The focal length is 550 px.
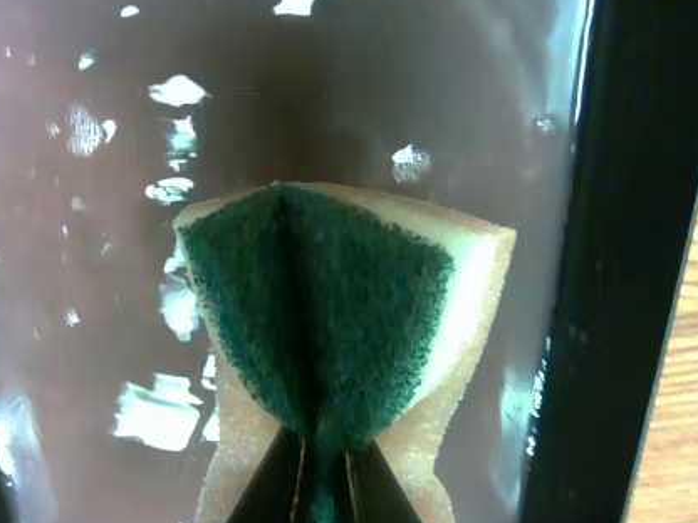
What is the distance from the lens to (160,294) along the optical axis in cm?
15.1

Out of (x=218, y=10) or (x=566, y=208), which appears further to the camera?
(x=566, y=208)

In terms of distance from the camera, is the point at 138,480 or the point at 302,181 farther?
the point at 138,480

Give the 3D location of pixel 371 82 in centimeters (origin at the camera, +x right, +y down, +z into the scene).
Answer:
(0.6, -4.5, 13.8)

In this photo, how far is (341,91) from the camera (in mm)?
137

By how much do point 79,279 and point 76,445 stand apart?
0.057 metres

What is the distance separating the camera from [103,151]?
0.135 m

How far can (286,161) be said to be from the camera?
0.142 meters

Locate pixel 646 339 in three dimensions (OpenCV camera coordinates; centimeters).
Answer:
(7.2, 1.9, 13.5)

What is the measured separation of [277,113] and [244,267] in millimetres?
67

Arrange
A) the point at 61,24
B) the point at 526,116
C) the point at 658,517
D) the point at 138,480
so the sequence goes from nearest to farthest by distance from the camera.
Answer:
the point at 61,24 → the point at 526,116 → the point at 138,480 → the point at 658,517

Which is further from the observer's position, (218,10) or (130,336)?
(130,336)

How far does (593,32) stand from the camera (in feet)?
0.458

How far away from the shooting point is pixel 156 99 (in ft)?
0.433

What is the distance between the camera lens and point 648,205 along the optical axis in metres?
0.129

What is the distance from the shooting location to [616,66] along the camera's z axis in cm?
13.5

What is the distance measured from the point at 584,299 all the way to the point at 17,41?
0.526 ft

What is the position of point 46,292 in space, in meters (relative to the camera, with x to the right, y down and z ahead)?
(-0.084, 0.009, 0.146)

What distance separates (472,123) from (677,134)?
0.047 meters

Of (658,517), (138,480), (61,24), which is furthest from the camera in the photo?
(658,517)

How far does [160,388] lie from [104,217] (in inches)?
2.15

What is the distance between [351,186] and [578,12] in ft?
0.236

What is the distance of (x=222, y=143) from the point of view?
13.8cm
